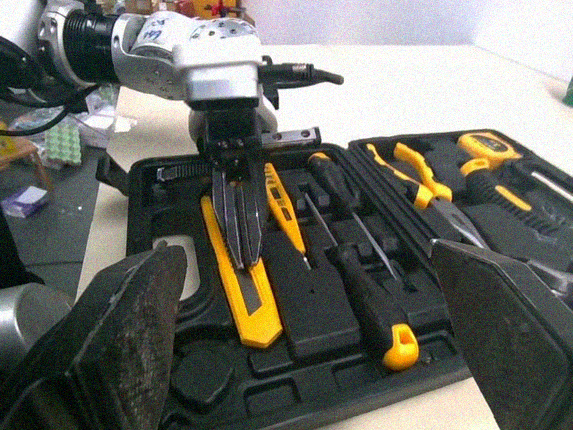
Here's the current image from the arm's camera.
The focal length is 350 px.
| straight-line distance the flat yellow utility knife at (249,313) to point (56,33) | 25.1 cm. |
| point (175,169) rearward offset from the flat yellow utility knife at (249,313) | 9.2 cm. |
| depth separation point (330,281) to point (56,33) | 5.0 cm. |
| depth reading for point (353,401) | 16.5 cm. |
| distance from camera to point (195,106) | 21.0 cm. |
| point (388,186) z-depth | 28.4 cm. |
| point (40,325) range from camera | 30.2 cm. |
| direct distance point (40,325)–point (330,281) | 26.2 cm. |
